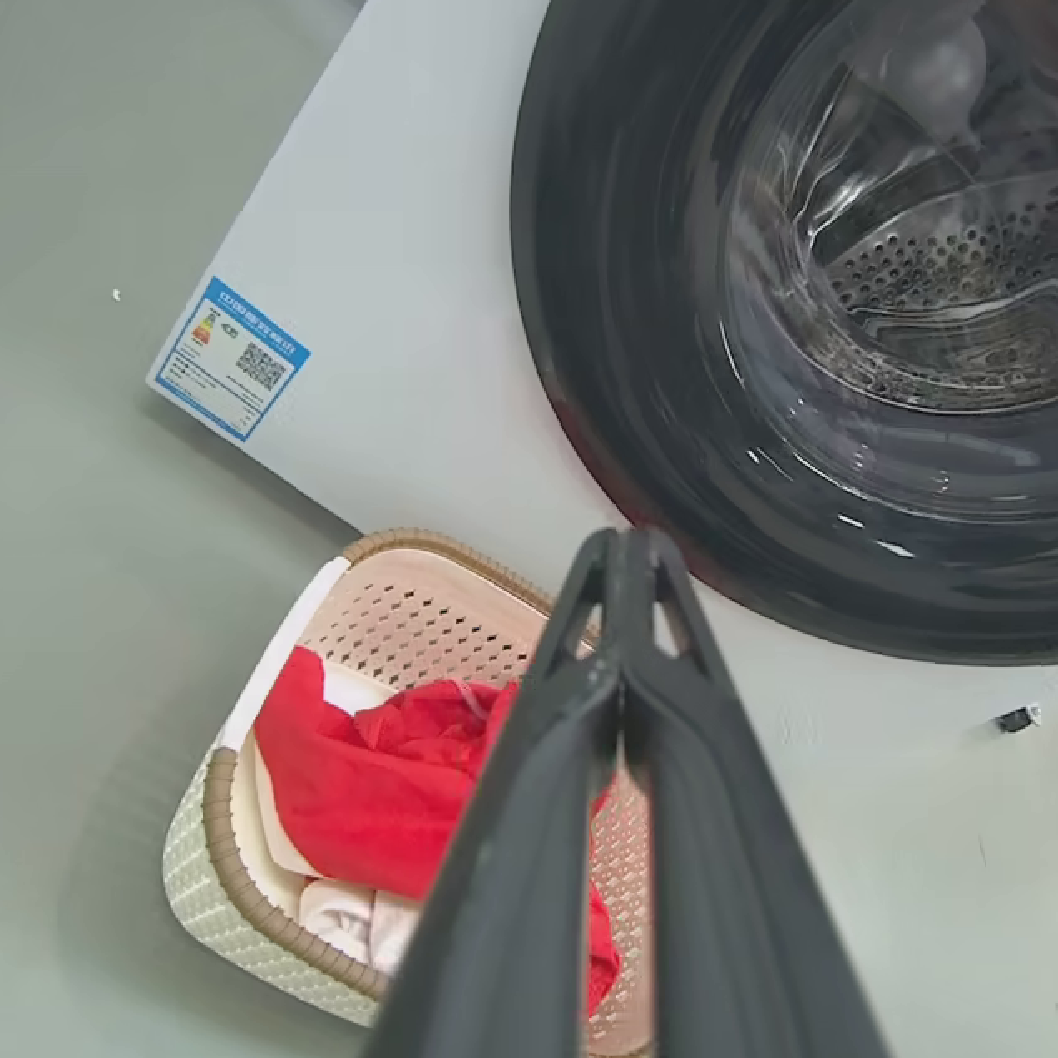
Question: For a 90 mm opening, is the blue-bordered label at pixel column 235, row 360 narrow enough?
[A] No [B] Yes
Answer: B

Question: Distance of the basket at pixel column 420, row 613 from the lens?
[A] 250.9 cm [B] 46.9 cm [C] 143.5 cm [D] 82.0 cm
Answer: B

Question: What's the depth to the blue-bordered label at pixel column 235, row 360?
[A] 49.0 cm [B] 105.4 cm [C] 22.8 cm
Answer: A

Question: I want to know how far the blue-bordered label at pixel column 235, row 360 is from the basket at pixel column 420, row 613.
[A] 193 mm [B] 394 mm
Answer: A

